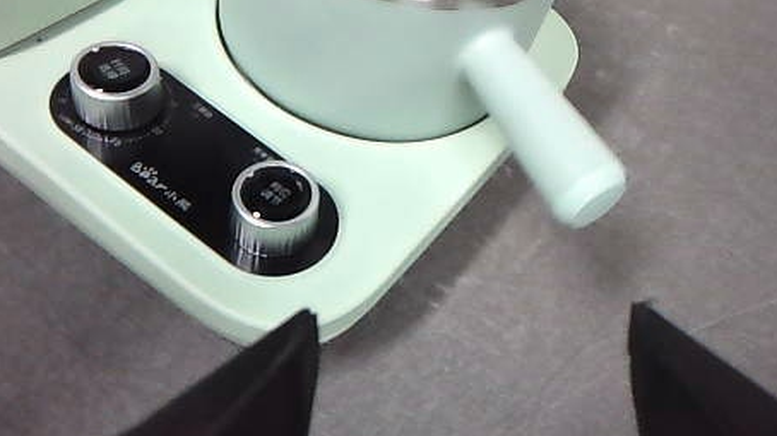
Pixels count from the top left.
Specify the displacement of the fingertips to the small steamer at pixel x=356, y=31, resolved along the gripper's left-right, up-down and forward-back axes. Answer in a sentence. The end effector reaches the small steamer at pixel x=356, y=31 with its fingertips after moving 4.5 cm to the left, 0.6 cm up and 19.0 cm forward.
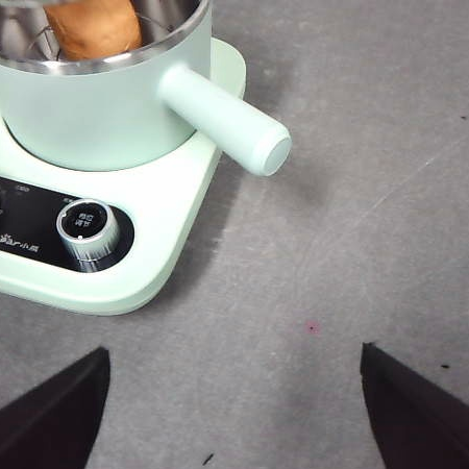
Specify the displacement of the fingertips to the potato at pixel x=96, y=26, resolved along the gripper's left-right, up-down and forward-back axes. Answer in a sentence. The end effector reaches the potato at pixel x=96, y=26 with its fingertips after moving 8.6 cm to the left, 9.5 cm up and 22.0 cm forward.
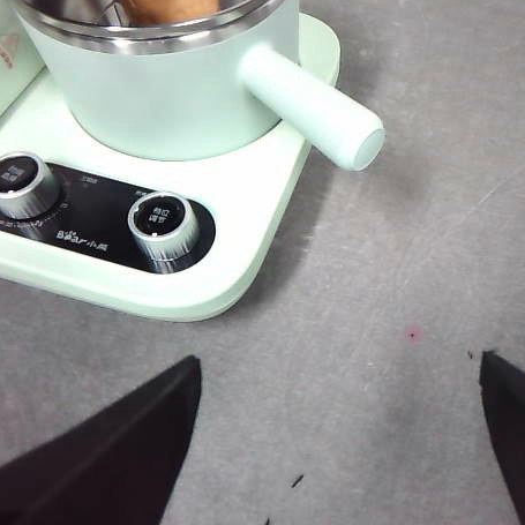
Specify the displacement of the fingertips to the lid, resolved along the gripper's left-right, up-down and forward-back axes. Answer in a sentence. The end effector reaches the lid with its fingertips after moving 7.0 cm to the left, 8.1 cm up and 16.5 cm forward.
